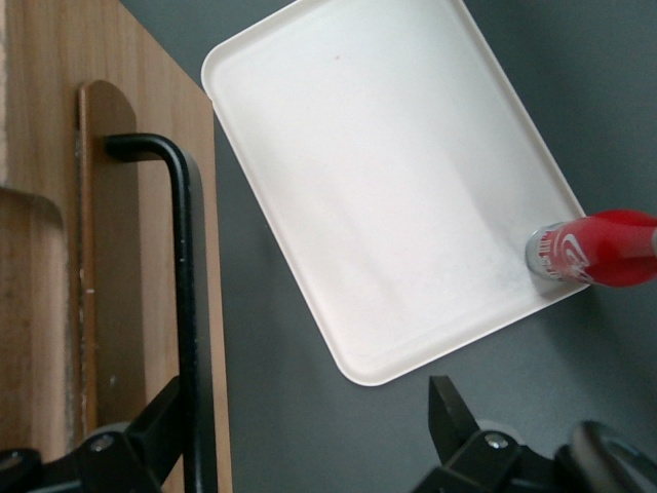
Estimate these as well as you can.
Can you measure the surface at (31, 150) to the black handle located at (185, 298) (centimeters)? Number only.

6.6

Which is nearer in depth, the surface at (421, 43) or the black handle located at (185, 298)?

black handle located at (185, 298)

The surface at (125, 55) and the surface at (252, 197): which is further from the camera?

surface at (252, 197)

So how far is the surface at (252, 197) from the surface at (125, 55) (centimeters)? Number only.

23.7

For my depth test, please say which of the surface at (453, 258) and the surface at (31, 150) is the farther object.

surface at (453, 258)

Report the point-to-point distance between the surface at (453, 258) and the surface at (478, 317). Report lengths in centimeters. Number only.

6.3

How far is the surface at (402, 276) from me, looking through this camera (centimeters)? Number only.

39.3

